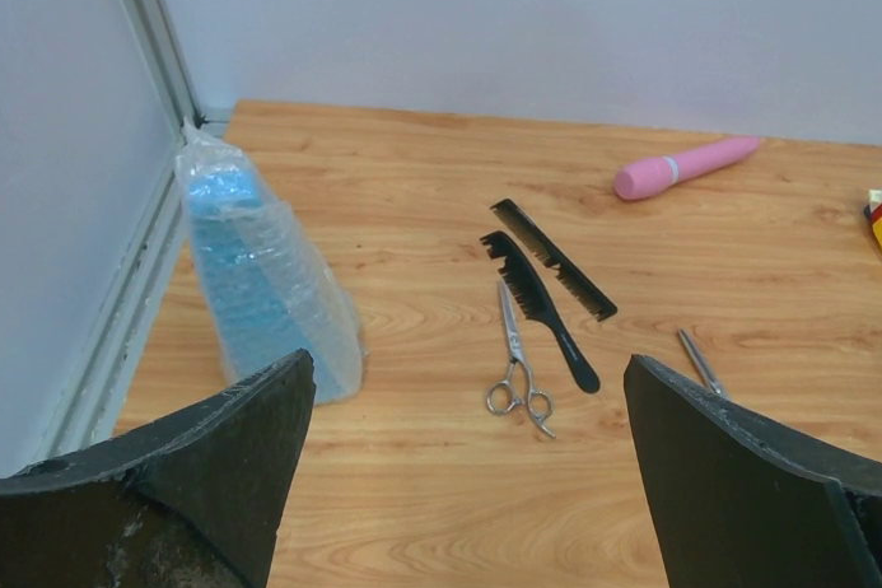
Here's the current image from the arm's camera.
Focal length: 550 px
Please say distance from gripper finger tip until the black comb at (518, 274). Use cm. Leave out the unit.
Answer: 41.8
